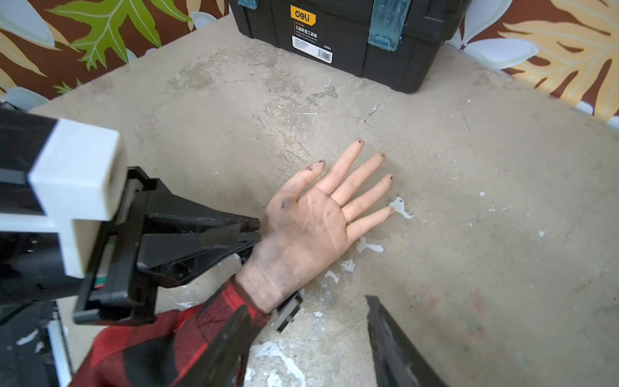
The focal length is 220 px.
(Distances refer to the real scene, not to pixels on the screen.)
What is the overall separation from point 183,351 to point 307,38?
1.456 feet

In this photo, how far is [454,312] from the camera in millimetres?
229

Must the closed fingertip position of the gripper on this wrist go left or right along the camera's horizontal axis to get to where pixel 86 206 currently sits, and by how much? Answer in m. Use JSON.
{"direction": "left", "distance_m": 0.094}

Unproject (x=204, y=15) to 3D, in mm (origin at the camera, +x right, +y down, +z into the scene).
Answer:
(-256, -407, 534)

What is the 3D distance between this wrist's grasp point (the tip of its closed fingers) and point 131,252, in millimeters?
122

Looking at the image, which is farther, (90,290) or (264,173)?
(264,173)

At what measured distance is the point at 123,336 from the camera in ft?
0.573

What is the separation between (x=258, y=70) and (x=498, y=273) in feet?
1.542

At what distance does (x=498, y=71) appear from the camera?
41.4cm

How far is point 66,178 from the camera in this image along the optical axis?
8.2 centimetres

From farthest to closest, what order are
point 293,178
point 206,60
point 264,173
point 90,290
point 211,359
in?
point 206,60 → point 264,173 → point 293,178 → point 90,290 → point 211,359

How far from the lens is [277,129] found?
1.157 feet

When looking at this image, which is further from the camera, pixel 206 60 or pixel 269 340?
pixel 206 60

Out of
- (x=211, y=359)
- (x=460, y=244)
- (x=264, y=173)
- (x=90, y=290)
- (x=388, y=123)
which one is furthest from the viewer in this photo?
(x=388, y=123)

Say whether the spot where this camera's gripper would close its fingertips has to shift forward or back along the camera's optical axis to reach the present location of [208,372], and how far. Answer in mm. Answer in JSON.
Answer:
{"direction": "back", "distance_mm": 35}

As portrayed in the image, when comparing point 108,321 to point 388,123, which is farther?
point 388,123

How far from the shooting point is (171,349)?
177 millimetres

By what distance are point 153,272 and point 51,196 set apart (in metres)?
0.078

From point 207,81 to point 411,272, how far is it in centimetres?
45.1

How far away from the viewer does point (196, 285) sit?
0.254 metres

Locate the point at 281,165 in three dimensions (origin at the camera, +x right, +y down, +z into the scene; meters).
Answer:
(-0.039, -0.037, 0.321)

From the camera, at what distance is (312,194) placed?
228mm

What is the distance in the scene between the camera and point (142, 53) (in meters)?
0.497

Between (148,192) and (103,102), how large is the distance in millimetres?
391

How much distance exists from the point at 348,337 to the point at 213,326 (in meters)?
0.133

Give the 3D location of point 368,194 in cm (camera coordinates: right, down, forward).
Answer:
(6.5, 0.1, 23.5)

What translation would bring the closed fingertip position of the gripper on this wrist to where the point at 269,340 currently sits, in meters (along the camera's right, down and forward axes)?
(-0.041, 0.093, 0.131)
